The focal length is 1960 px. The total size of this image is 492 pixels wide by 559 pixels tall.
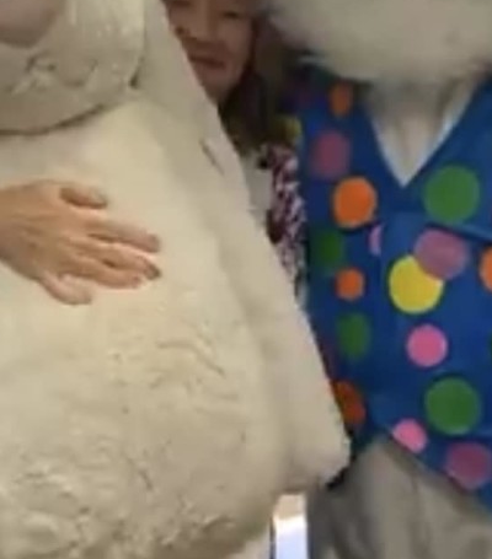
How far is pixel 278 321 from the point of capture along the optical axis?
1.36m

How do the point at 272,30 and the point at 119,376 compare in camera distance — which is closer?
the point at 119,376

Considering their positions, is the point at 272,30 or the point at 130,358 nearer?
the point at 130,358

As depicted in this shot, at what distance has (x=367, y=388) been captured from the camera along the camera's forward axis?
1.45 m

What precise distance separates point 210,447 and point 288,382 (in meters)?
0.09

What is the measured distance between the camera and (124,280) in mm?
1287

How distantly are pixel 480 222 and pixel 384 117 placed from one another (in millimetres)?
111

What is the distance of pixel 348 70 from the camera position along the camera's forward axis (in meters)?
1.43

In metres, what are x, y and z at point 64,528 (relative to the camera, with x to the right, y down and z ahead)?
(-0.12, 0.16, 1.26)

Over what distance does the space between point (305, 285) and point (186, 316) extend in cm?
23

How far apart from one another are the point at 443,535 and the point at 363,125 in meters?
0.31

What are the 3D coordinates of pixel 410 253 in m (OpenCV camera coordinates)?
(0.12, -0.02, 1.42)

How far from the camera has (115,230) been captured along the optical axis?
1.30 m

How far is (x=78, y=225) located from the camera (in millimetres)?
1288

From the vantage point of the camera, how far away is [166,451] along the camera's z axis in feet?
4.17

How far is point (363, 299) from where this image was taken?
4.74ft

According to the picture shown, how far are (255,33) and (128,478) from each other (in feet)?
1.35

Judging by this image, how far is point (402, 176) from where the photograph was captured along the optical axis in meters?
1.43

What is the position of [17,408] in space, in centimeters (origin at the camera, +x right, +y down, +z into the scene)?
(-15, 8, 126)

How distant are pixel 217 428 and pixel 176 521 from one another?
0.07m
